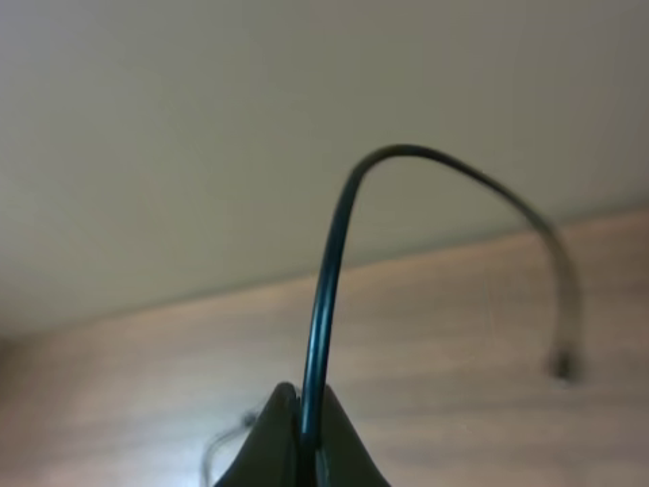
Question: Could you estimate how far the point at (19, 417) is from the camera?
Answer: approx. 72.4 centimetres

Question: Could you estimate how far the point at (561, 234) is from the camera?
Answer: approx. 56.6 centimetres

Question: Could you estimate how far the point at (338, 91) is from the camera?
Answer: approx. 46.9 centimetres

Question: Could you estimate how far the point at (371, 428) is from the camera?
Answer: approx. 49.4 centimetres

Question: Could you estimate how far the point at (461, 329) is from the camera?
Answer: approx. 53.2 centimetres

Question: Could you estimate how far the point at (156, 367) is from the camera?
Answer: approx. 68.2 centimetres

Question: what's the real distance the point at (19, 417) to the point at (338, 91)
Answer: approx. 75.3 centimetres

